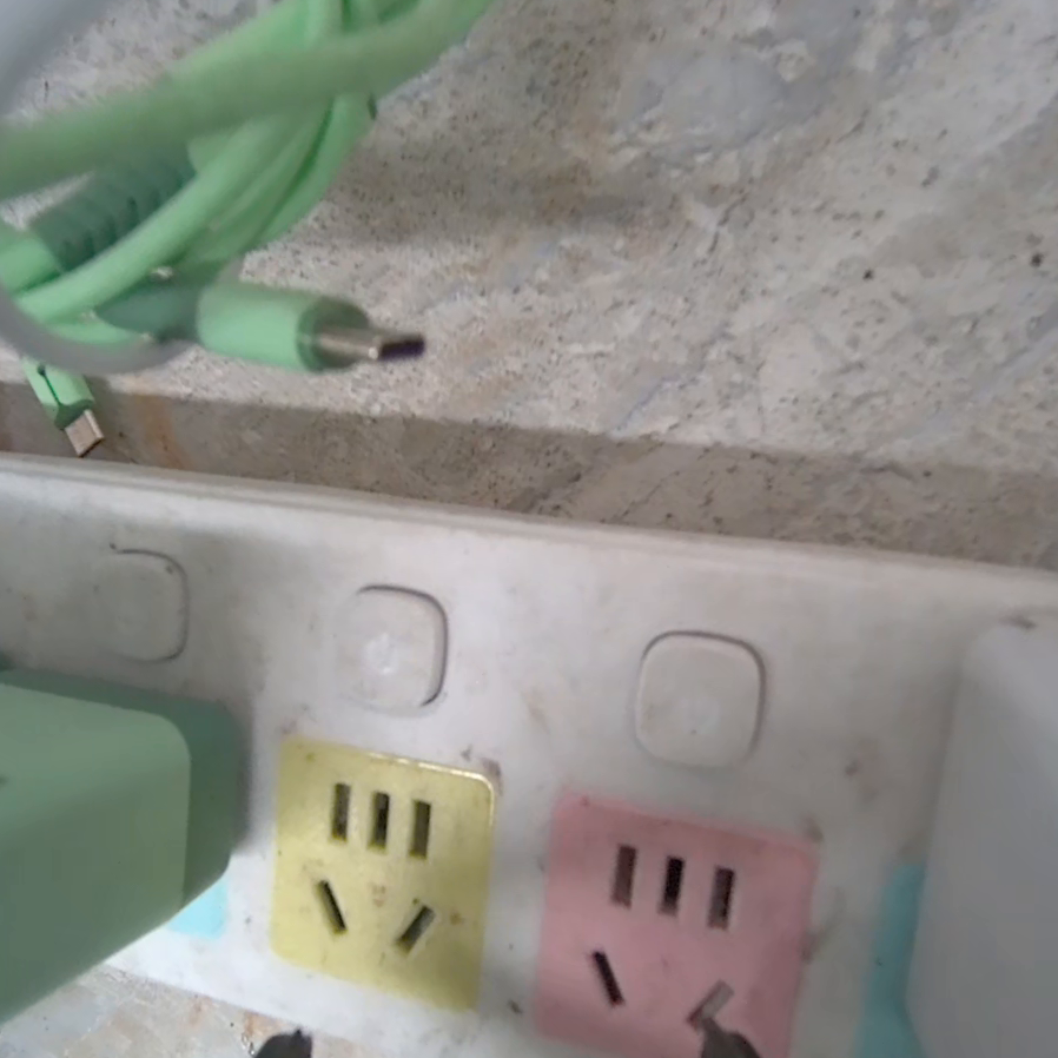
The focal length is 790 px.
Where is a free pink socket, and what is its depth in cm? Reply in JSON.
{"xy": [673, 932], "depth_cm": 10.5}
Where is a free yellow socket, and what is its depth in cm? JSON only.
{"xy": [381, 891], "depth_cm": 11.6}
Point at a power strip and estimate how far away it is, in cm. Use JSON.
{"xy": [514, 602], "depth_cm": 10.5}
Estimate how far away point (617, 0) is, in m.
0.120
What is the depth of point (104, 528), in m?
0.122
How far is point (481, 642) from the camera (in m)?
0.107
